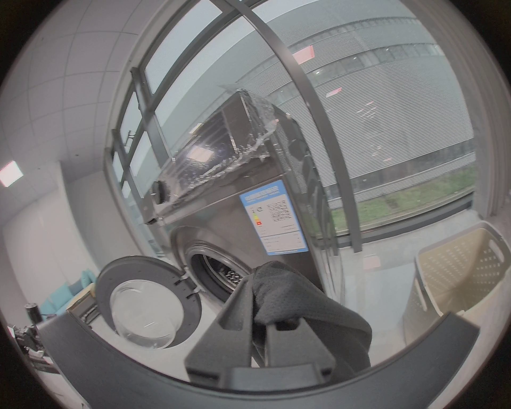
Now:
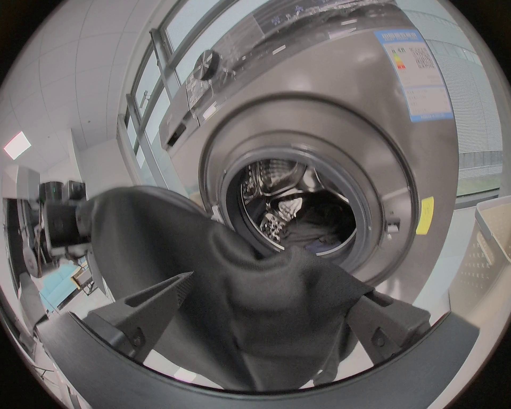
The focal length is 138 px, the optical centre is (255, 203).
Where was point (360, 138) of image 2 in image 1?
[246, 258]
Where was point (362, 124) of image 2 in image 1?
[244, 253]
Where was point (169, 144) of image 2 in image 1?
[149, 223]
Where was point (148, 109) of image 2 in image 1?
[132, 147]
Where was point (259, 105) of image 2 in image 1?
[193, 228]
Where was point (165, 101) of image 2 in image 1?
[146, 142]
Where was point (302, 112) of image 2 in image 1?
[214, 239]
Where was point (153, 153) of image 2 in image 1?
[139, 188]
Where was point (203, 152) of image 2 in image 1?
[171, 238]
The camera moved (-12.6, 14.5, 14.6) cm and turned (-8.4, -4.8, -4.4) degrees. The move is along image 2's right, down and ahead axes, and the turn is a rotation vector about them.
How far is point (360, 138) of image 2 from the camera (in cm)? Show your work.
Match in image 1: (246, 258)
Lens distortion: too large to triangulate
Depth ≈ 13.0 cm
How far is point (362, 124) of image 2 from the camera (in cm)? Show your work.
Match in image 1: (244, 253)
Lens distortion: too large to triangulate
Depth ≈ 12.0 cm
